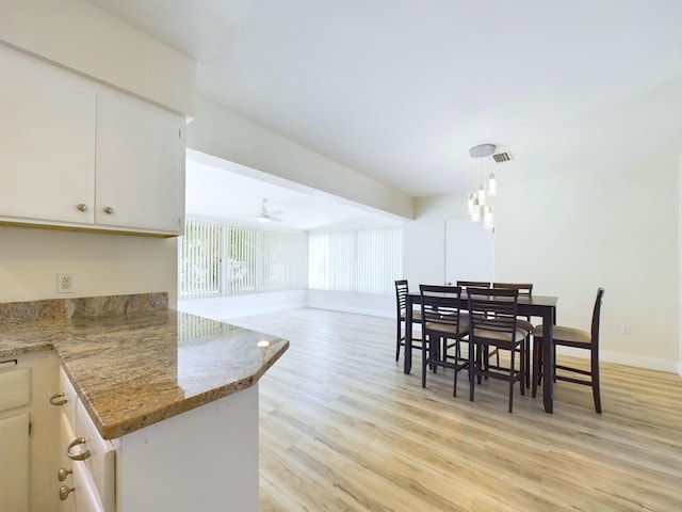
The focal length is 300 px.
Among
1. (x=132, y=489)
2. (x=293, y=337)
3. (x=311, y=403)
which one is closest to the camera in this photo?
(x=132, y=489)

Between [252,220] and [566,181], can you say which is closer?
[566,181]

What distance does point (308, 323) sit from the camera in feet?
20.5

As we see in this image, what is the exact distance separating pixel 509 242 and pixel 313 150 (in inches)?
128

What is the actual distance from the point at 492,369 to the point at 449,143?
253 centimetres

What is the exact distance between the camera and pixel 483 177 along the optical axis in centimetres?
434

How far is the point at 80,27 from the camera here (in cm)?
151

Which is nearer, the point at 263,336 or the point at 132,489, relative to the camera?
the point at 132,489

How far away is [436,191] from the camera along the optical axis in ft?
17.1

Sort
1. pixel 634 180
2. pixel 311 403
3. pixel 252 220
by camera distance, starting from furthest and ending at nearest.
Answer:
pixel 252 220 > pixel 634 180 > pixel 311 403

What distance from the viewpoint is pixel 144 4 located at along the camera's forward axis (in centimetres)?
154

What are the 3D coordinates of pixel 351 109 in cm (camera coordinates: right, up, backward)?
(9, 123, -254)

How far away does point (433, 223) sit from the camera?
5535 mm

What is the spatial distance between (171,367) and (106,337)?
0.57 metres

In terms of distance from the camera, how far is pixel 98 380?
82 centimetres

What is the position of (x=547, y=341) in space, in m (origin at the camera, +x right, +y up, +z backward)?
(1.78, -0.74, -2.60)

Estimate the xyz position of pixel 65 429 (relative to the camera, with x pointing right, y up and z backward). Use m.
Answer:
(-1.01, -0.64, -1.11)

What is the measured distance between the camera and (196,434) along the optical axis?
2.57 ft

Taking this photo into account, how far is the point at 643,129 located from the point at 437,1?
106 inches

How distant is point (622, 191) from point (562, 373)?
94.5 inches

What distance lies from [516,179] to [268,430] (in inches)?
177

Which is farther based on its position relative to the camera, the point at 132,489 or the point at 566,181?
the point at 566,181

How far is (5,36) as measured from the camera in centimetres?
130
